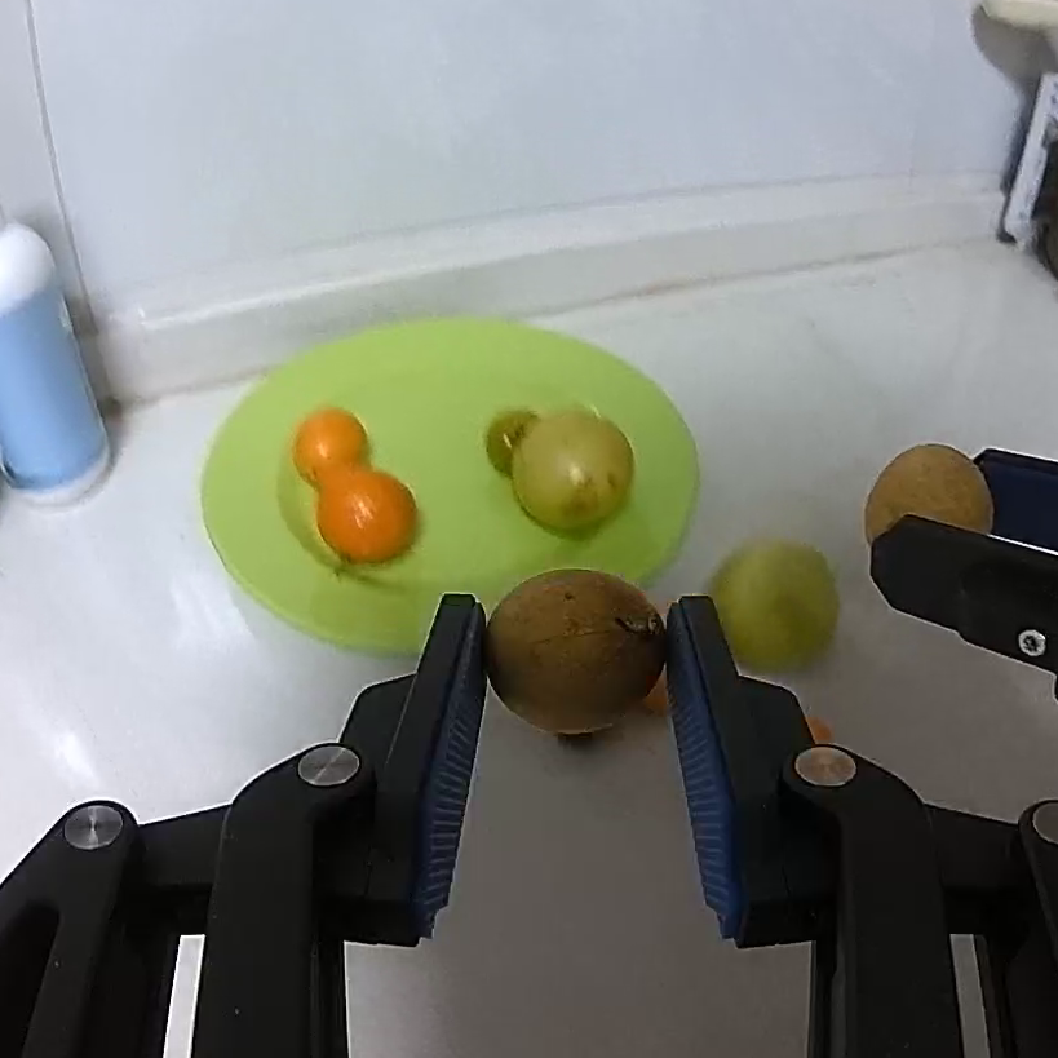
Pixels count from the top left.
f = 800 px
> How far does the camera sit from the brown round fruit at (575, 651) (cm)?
10.9 cm.
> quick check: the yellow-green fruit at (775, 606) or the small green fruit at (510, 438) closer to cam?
The yellow-green fruit.
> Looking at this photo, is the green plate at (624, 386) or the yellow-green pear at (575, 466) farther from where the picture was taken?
The green plate.
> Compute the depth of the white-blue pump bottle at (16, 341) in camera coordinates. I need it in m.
0.274 m.
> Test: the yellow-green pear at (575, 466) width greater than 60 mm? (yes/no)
No.
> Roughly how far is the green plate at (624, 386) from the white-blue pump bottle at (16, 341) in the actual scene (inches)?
11.4 in.
